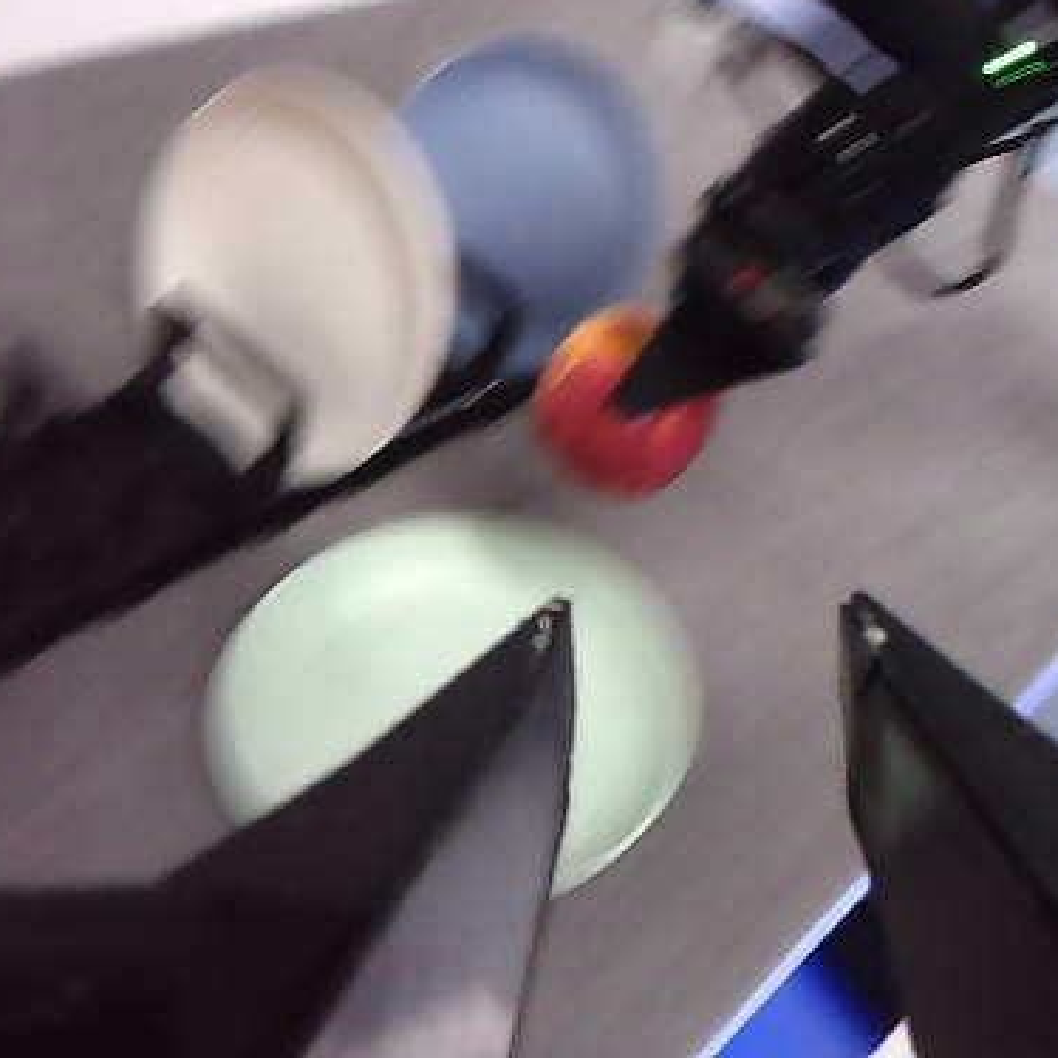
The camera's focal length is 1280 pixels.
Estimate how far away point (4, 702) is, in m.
0.542
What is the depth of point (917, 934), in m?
0.105
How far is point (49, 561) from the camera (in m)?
0.584
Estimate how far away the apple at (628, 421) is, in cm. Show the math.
Physical span ≈ 8.5 cm
Opposite edges: (569, 338), (671, 480)
Span in the image = √((671 - 569)² + (480 - 338)²) = 175 px
Distance = focal length × physical span / span in the image = 1280 × 8.5 / 175 = 62.2 cm
